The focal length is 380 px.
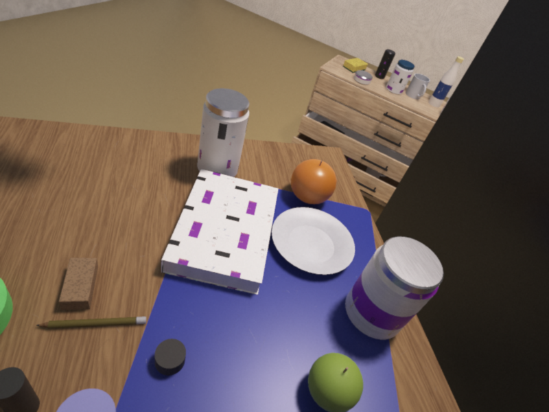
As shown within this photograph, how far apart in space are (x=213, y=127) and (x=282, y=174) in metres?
0.192

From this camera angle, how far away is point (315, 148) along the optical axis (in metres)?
0.846

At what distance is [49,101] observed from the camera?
2078mm

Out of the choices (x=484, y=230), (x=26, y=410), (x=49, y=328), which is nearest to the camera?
(x=26, y=410)

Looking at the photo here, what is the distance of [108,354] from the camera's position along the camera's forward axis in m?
0.441

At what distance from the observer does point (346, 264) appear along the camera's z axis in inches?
23.52

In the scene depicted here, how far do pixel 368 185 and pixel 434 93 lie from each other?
52.7 cm

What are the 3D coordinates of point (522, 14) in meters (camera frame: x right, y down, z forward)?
(0.441, -0.339, 0.667)

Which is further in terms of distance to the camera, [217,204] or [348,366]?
[217,204]

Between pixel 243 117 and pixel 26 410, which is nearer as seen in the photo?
pixel 26 410

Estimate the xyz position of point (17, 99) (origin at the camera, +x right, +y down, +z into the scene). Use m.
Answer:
(-1.390, -0.574, 2.031)

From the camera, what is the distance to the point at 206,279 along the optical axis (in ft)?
1.758

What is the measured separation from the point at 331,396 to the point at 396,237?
0.211m

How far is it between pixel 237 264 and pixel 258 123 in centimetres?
196.1

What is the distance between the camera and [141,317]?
47.2 cm

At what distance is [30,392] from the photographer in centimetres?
36.3

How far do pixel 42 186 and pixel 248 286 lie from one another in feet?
1.208

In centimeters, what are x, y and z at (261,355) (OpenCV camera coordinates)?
(-1.7, 19.1, 48.0)

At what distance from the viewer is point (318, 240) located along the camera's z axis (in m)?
0.639

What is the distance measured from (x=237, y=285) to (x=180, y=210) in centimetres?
17.3

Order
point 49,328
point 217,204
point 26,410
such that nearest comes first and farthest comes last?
point 26,410 < point 49,328 < point 217,204

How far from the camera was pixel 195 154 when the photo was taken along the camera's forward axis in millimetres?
738

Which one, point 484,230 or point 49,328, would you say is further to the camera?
point 484,230
